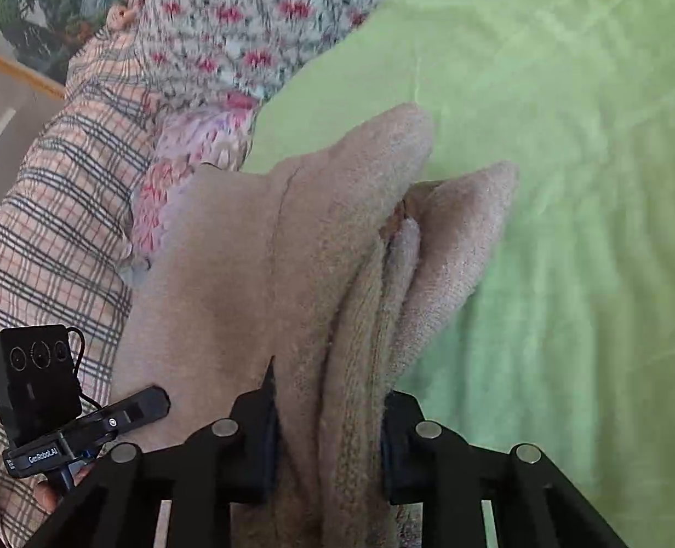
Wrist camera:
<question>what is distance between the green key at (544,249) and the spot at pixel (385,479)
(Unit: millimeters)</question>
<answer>not visible</answer>
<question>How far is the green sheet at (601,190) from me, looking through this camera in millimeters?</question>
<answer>119 mm</answer>
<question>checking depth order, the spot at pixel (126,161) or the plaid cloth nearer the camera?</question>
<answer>the plaid cloth</answer>
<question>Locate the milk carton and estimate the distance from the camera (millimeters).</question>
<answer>can't see any milk carton</answer>
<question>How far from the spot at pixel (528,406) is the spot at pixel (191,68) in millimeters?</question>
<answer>686 mm</answer>
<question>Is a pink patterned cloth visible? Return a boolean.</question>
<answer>true</answer>
